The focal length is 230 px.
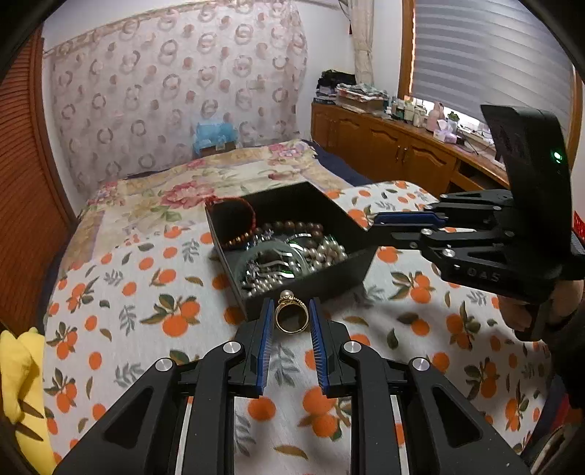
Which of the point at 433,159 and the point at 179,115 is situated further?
the point at 179,115

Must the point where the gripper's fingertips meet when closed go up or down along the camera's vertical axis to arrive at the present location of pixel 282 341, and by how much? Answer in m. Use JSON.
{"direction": "down", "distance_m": 0.045}

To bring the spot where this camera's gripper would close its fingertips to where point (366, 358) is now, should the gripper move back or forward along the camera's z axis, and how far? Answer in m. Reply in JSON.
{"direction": "back", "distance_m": 0.063}

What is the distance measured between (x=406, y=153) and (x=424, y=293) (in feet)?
4.49

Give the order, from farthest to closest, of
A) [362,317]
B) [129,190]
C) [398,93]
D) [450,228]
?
1. [398,93]
2. [129,190]
3. [450,228]
4. [362,317]

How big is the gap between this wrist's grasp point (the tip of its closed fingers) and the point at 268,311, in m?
0.03

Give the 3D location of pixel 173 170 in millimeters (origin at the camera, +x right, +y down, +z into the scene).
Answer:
(-686, -454, 1119)

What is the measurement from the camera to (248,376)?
0.212 ft

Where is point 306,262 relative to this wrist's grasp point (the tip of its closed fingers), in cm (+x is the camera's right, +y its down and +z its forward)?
(1.4, -2.1, 8.1)

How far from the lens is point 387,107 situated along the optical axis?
1.49m

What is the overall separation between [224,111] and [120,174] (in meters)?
1.07

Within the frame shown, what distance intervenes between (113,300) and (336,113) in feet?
6.69

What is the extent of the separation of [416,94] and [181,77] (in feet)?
6.38

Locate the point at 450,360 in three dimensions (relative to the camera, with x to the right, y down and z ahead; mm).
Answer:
(157, 110, 161)

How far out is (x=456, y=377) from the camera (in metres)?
0.15

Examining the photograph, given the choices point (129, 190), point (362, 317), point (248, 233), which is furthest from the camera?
point (129, 190)

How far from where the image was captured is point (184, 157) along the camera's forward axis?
171.0 centimetres

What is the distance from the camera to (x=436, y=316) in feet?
0.65

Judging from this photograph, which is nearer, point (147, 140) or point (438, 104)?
point (438, 104)

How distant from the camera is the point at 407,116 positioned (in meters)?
1.39

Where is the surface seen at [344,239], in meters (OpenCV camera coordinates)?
(0.055, -0.010, 0.235)

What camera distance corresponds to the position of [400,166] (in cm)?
132.7

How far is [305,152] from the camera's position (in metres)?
1.28

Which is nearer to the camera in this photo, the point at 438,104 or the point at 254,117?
the point at 438,104

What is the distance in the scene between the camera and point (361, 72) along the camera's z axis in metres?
1.51

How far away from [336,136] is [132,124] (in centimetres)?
178.3

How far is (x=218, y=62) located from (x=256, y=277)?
6.537 ft
